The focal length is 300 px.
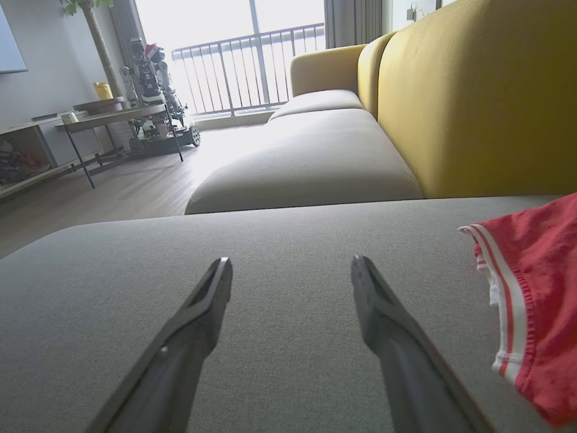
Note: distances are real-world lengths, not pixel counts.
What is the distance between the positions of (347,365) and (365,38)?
3483 mm

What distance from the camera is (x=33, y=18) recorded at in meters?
2.37

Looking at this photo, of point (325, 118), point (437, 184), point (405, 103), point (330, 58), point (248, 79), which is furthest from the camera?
point (248, 79)

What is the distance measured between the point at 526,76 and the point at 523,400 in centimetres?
49.4

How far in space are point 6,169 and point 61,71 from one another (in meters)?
1.17

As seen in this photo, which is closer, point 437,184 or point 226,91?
point 437,184

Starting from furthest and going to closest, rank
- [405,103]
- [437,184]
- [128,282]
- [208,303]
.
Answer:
[405,103] > [437,184] > [128,282] > [208,303]

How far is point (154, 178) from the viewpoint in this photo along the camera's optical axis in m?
2.12

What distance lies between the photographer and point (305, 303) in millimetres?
280

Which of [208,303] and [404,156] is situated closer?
[208,303]

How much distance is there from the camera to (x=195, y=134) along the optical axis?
2.86 m

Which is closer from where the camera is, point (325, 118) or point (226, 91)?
point (325, 118)

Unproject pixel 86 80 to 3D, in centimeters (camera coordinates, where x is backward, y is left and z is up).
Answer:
(-287.6, 199.4, 134.8)

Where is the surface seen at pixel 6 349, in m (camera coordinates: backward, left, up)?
(-0.287, 0.284, -0.135)

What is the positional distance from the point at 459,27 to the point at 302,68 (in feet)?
7.11

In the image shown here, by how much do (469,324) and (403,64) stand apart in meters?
0.86

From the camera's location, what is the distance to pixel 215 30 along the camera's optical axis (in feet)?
10.90

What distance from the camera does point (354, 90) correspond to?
2.37 m

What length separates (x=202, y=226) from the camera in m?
0.47

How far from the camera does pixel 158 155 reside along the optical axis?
2754 mm

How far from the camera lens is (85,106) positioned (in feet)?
8.24

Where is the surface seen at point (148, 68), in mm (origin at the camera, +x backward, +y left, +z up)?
(-2548, 1210, 1280)

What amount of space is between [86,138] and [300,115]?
2094 millimetres
